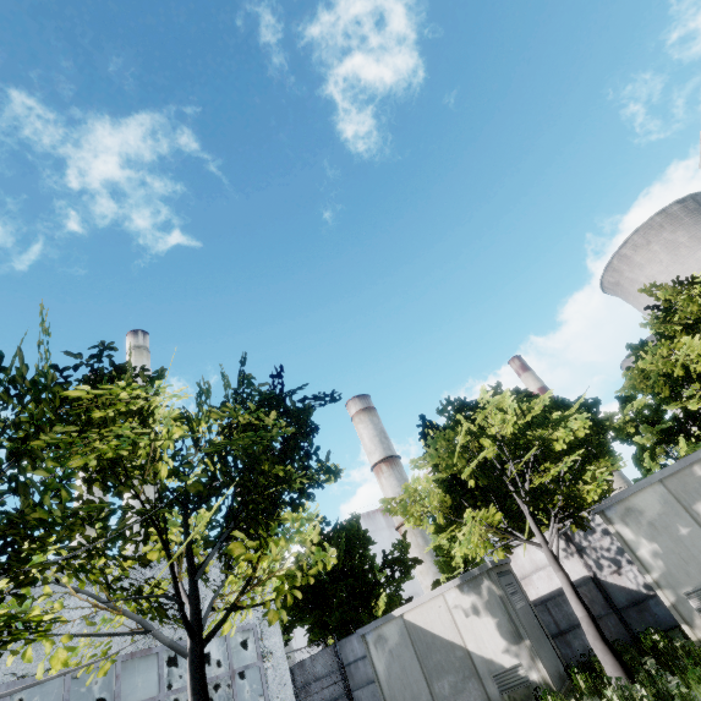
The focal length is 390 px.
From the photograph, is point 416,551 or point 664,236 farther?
point 664,236

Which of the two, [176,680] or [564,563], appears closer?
[564,563]

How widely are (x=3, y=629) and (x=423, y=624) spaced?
1153 cm

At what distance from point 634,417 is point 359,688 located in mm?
19355

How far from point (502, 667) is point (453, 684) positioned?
1664mm

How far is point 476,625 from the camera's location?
12.1 meters

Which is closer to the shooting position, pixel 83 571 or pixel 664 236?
pixel 83 571

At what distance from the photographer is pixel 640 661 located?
1045cm

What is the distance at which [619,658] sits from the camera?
31.4 ft

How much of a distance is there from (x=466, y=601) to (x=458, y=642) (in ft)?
3.88

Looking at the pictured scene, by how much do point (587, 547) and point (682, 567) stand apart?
4.52m

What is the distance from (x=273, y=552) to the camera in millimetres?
8973

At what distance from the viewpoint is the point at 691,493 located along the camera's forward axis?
1030 centimetres

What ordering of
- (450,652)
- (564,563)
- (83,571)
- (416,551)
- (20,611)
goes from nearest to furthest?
(83,571) → (20,611) → (450,652) → (564,563) → (416,551)

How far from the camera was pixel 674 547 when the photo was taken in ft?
33.4

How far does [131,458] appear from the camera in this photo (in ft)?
25.0

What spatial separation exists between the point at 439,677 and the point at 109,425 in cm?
1255

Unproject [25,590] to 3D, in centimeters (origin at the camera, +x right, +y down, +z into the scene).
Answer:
(-577, 423, 702)

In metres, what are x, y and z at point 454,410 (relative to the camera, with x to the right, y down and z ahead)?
(2.99, 1.71, 11.37)

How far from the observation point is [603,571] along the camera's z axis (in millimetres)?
13745

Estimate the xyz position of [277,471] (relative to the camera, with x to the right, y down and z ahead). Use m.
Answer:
(-1.93, 3.16, 10.34)

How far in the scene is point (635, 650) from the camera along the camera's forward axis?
448 inches

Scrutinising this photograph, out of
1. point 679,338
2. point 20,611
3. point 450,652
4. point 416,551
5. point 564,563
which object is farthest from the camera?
point 416,551
